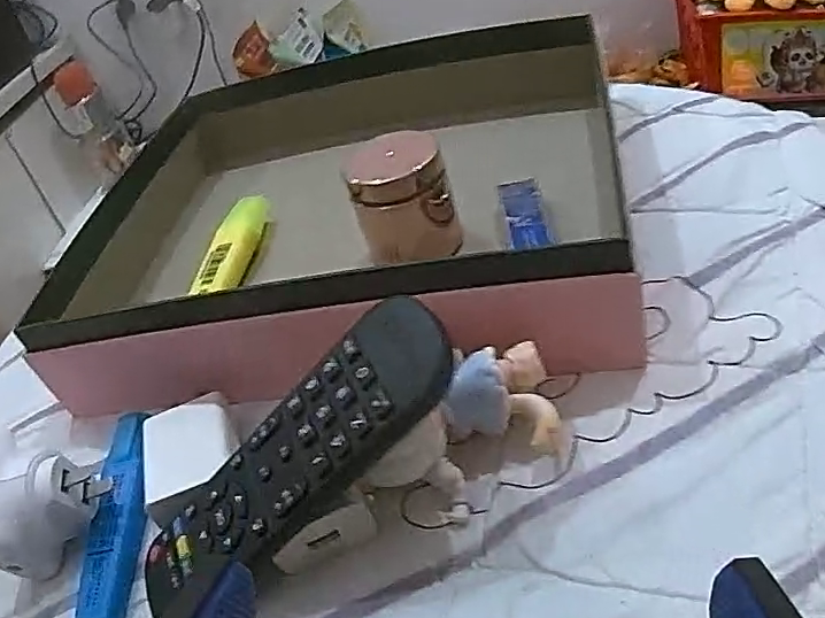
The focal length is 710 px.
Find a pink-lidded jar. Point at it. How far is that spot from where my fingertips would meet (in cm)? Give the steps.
Where the fingertips would meet: at (484, 579), depth ≈ 12.9 cm
Pink-lidded jar: at (399, 190), depth ≈ 29.8 cm
Forward = object depth − fingertip depth = 29.8 − 12.9 = 16.9 cm
Right of the fingertips ≈ -3.5 cm
Down from the fingertips ≈ -12.0 cm
Distance = √(forward² + right² + down²) = √(16.9² + (-3.5)² + (-12.0)²) = 21.0 cm
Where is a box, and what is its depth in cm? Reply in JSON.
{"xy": [514, 102], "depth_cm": 42.4}
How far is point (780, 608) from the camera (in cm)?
9.2
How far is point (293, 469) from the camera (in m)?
0.216
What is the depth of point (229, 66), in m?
1.204
